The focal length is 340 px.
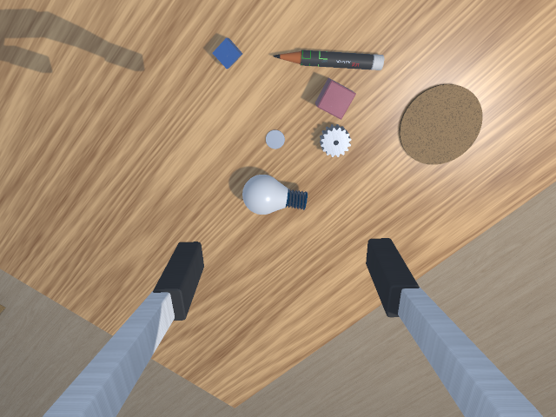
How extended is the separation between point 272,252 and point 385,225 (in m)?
0.171

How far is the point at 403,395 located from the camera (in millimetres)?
1636

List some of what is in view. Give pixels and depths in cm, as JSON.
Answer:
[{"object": "coin", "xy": [274, 139], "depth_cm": 44.2}, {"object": "bulb", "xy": [271, 195], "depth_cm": 42.6}, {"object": "cube", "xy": [334, 98], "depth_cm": 38.8}, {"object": "marker", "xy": [334, 59], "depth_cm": 38.5}, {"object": "coaster", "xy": [440, 124], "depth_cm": 42.6}, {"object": "block", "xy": [227, 53], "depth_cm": 38.0}]

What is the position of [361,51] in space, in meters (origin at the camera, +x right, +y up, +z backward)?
(0.097, 0.182, -0.396)

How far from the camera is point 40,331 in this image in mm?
1506

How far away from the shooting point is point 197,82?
1.363 feet

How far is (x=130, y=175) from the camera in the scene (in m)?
0.471

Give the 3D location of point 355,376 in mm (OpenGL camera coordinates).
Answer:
(361, -780, -1585)

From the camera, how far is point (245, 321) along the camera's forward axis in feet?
1.914

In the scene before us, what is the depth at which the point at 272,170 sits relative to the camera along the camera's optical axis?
0.463 m

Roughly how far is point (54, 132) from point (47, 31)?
0.120 m

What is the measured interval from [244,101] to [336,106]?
0.375ft

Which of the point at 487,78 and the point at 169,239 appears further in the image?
the point at 169,239

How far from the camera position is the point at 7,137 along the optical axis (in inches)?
17.76

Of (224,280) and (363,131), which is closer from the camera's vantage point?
(363,131)

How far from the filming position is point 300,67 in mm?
405

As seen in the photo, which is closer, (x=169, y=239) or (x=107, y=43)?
(x=107, y=43)

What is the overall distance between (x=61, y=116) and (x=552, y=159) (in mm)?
638
